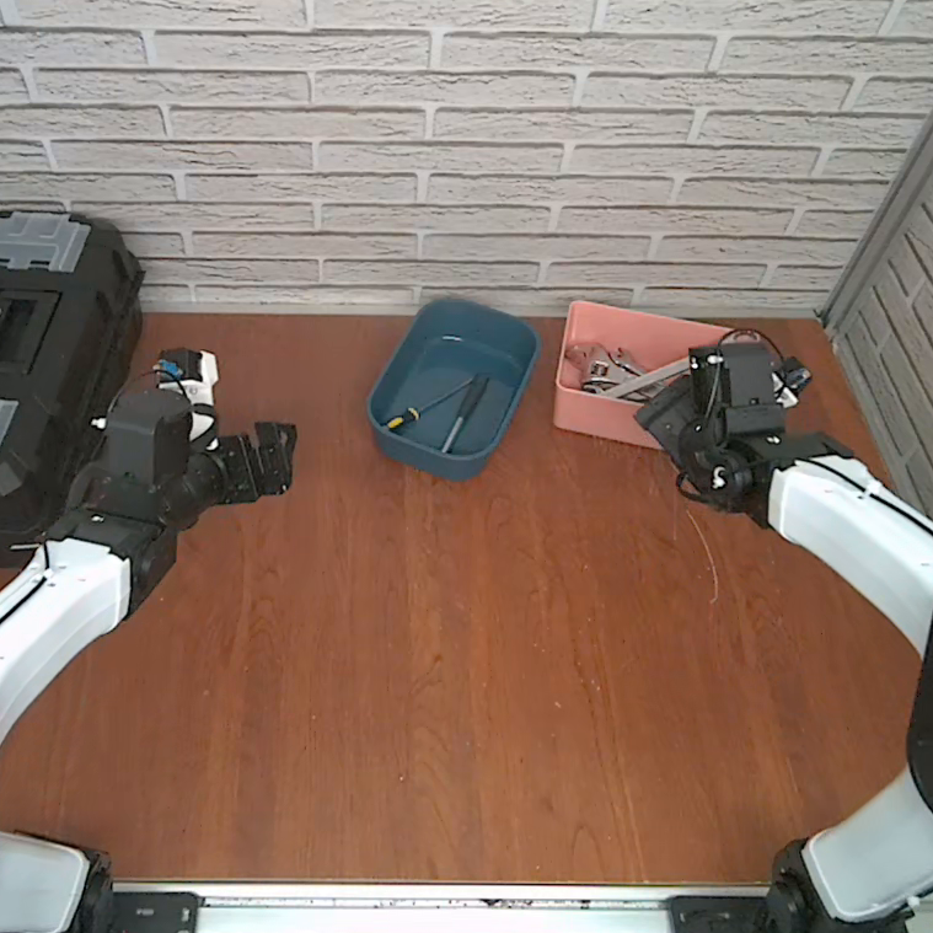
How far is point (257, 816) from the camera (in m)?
0.82
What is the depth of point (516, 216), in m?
1.16
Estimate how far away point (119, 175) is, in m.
1.10
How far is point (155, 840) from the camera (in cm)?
81.0
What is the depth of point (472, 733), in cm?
87.4
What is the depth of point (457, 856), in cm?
80.5
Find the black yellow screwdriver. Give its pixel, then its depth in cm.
(406, 414), 110.5 cm
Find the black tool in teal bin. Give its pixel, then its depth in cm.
(466, 386), 114.3 cm
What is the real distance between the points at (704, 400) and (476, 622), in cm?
35.4
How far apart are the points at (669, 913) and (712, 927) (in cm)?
3.5
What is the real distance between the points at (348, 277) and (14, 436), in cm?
51.7
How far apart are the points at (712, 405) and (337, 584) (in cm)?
44.4
